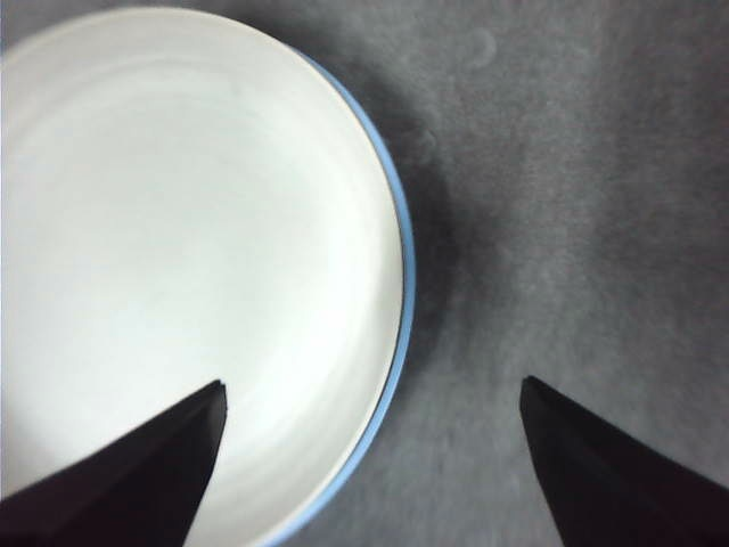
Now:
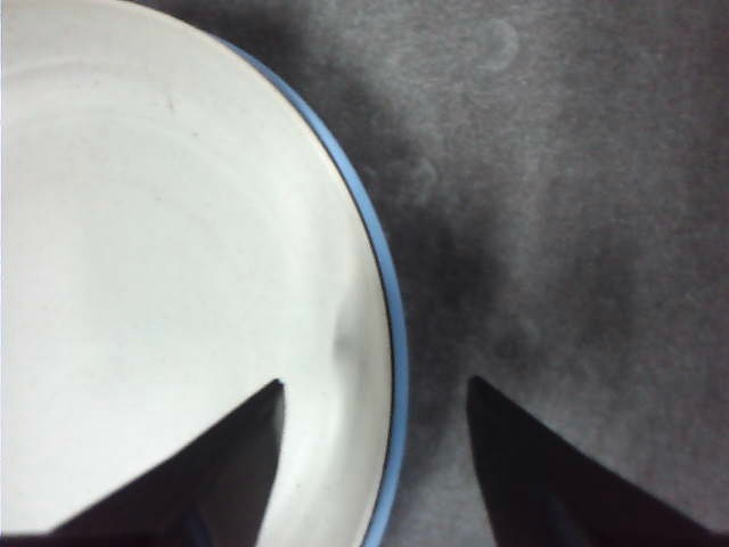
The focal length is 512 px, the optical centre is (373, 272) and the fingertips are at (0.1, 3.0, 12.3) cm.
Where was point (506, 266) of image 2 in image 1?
[486, 208]
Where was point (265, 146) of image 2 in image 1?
[315, 125]
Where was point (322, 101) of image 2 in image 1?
[350, 90]
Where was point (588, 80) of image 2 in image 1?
[546, 73]
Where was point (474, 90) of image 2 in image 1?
[463, 80]
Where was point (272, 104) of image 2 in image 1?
[324, 94]
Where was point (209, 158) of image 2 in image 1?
[266, 131]
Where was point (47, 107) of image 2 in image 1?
[141, 92]
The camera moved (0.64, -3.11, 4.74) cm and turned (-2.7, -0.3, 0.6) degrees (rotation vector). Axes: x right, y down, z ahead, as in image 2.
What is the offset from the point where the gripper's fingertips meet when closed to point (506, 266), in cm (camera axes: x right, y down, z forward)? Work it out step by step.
Same point in image 1: (486, 208)
Lens distortion: small
Without the rotation = (486, 208) rotated by (2.7, 0.3, -0.6) degrees = (489, 182)
Parallax in y = 182 - 266 = -84 px
Pixels from centre = 182 - 272 = -90 px
Depth = (focal length × move down - pixels from centre × move ahead) / parallax = (512 × (-3.11) - (-90) × 4.74) / (-84) = (-1592.32 - (-426.6)) / (-84) = -1165.72 / (-84) = 13.9 cm
Right of the camera = (x - centre x) × depth / focal length = (506 - 373) × 13.9 / 512 = 3.6 cm
Down from the camera = (y - centre y) × depth / focal length = (266 - 272) × 13.9 / 512 = -0.2 cm
From the fingertips = (right, down, depth) - fingertips = (3.6, -0.2, 13.9) - (0.1, 3.0, 12.3) = (3.5, -3.2, 1.6) cm
Between the fingers? no
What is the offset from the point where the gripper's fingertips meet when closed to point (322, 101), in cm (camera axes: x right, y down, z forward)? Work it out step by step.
Same point in image 1: (350, 90)
Lens distortion: small
Without the rotation = (350, 90) rotated by (2.7, 0.3, -0.6) degrees = (350, 63)
Parallax in y = 63 - 101 = -38 px
Pixels from centre = 63 - 272 = -209 px
Depth = (focal length × move down - pixels from centre × move ahead) / parallax = (512 × (-3.11) - (-209) × 4.74) / (-38) = (-1592.32 - (-990.66)) / (-38) = -601.66 / (-38) = 15.8 cm
Right of the camera = (x - centre x) × depth / focal length = (322 - 373) × 15.8 / 512 = -1.6 cm
Down from the camera = (y - centre y) × depth / focal length = (101 - 272) × 15.8 / 512 = -5.3 cm
From the fingertips = (right, down, depth) - fingertips = (-1.6, -5.3, 15.8) - (0.1, 3.0, 12.3) = (-1.7, -8.3, 3.5) cm
Between the fingers? no
